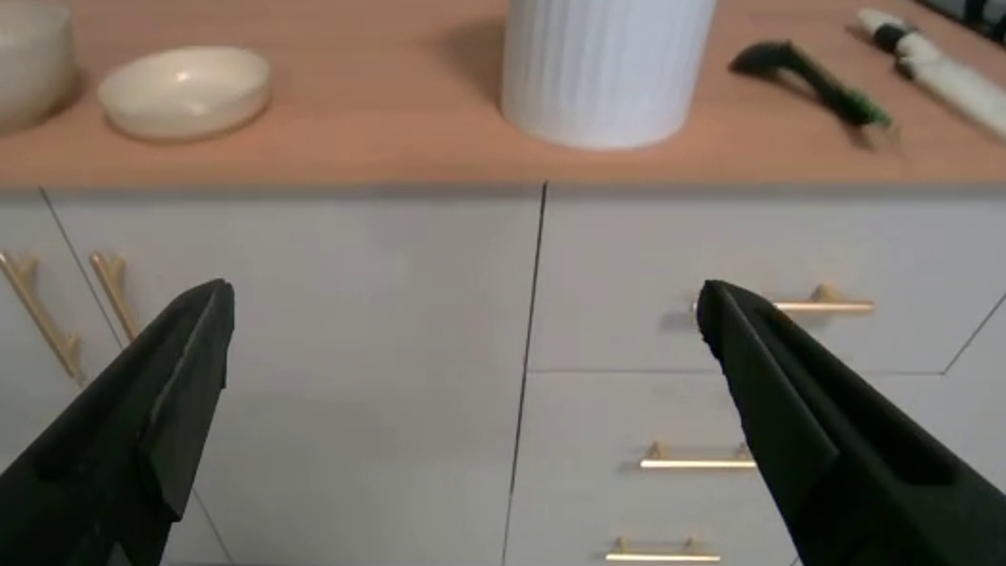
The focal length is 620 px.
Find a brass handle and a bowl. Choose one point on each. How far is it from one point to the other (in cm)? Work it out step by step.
Brass handle: pixel (18, 271), depth ≈ 51.5 cm
Bowl: pixel (183, 94), depth ≈ 51.9 cm
Gap across the image ≈ 20.3 cm
Depth gap = 51.9 - 51.5 = 0.4 cm
Total distance = √(gap across the image² + depth gap²) = √(20.3² + 0.4²) = 20.3 cm
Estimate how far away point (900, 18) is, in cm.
61.3
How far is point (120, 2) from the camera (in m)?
0.75
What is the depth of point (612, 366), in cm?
57.9
